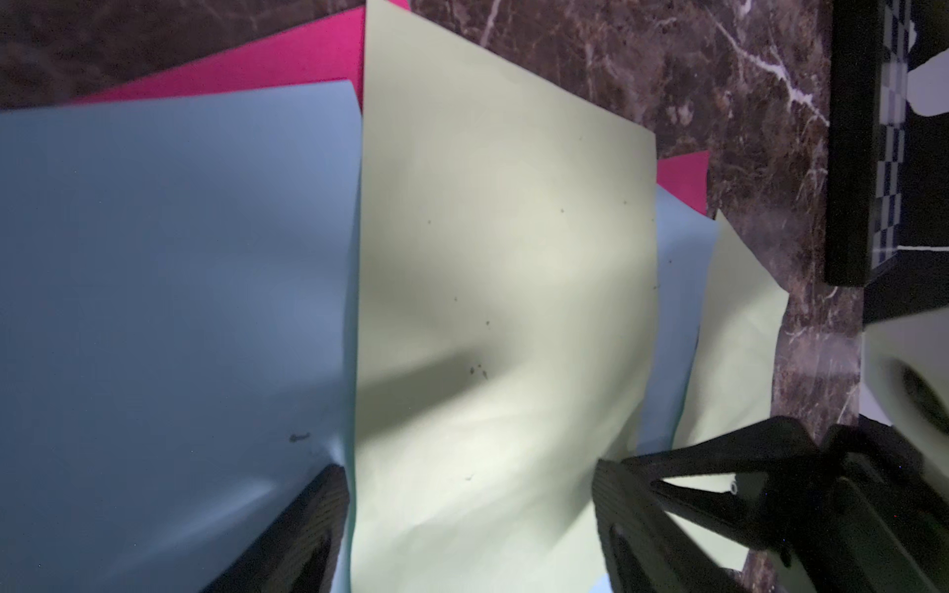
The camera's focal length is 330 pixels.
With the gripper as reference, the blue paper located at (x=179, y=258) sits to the left.
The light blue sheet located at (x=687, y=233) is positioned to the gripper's right.
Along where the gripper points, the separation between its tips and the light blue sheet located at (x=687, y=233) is 0.12 m.
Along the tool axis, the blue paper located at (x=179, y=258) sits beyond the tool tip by 0.01 m.
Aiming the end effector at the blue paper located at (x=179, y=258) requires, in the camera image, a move up.
